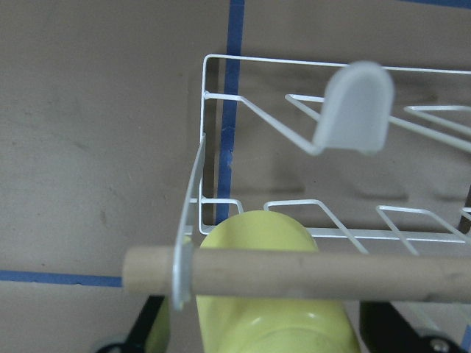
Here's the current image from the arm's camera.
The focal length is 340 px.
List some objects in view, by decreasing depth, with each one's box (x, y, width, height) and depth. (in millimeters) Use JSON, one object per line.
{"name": "white wire rack", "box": [173, 54, 298, 275], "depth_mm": 266}
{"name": "wooden dowel", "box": [123, 246, 348, 56], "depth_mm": 91}

